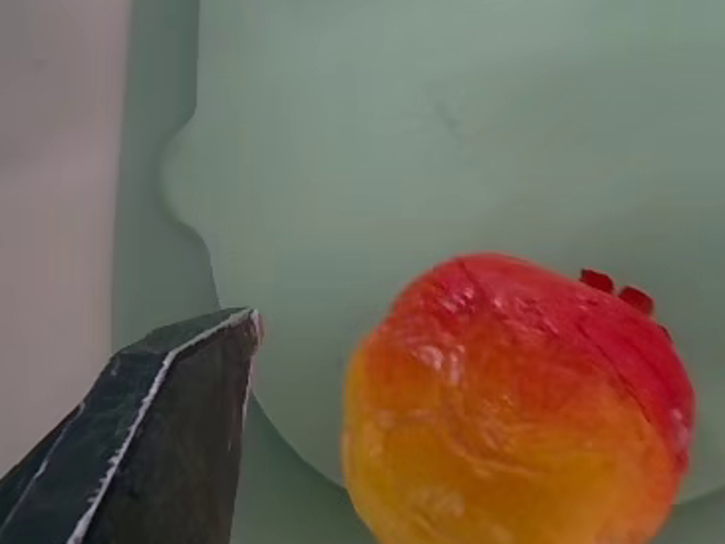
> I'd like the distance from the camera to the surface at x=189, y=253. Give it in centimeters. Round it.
around 21 centimeters
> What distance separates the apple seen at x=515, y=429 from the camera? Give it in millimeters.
around 127 millimeters
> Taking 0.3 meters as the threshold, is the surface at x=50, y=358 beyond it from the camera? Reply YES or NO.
NO
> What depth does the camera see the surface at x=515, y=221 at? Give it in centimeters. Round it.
around 20 centimeters
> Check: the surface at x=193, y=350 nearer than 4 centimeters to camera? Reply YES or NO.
NO
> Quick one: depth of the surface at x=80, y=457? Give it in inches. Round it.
around 3 inches
